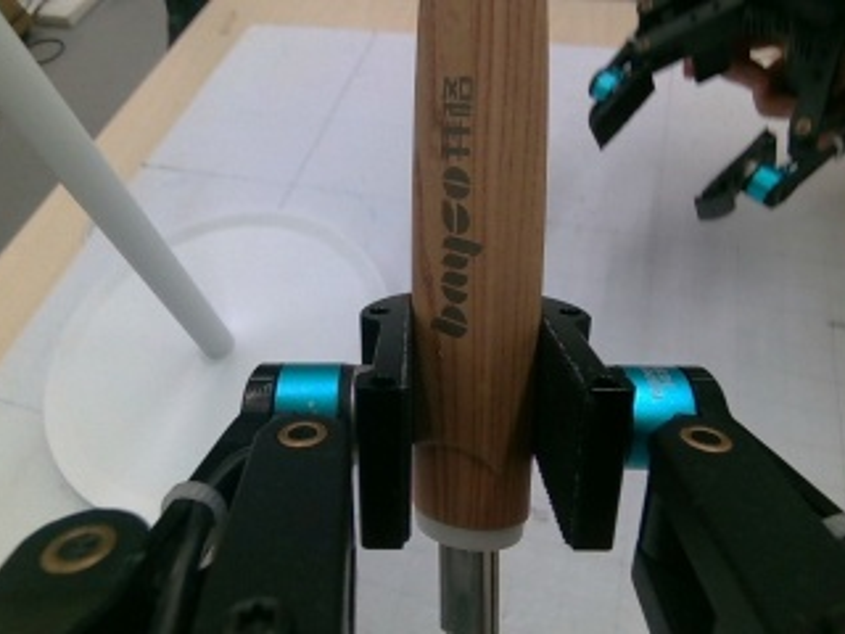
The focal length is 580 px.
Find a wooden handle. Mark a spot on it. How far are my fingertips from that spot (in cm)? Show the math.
Where the fingertips would meet: pixel (463, 355), depth ≈ 11.4 cm
Wooden handle: pixel (481, 35), depth ≈ 8.0 cm
Ahead = object depth - fingertip depth = 8.0 - 11.4 = -3.4 cm
Right of the fingertips ≈ 0.0 cm
Down from the fingertips ≈ -4.7 cm
Distance = √(ahead² + right² + down²) = √((-3.4)² + 0.0² + (-4.7)²) = 5.8 cm
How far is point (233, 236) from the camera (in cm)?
38.3
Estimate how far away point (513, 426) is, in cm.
8.5
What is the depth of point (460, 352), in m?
0.083
